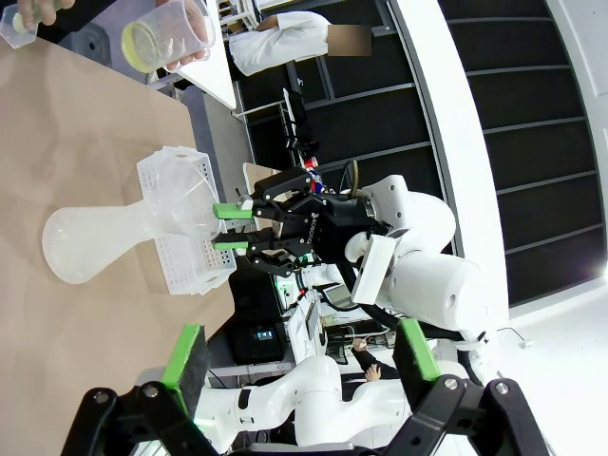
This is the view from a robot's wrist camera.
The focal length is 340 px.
**Let me check the distance from the point at (145, 190) to the point at (216, 253). [mm]**
around 258 mm

**What's the camera depth reading for the point at (145, 190)? [mm]**
around 609 mm

**Any idea how far the point at (328, 374) is from the point at (82, 366)? [mm]**
around 544 mm

**What depth does the camera see the point at (82, 104) at? [mm]**
around 458 mm

**Which is farther away in this picture, the point at (571, 149) or the point at (216, 253)?**
the point at (571, 149)

**Distance from the point at (571, 149) to the point at (376, 241)? [mm]**
around 5164 mm

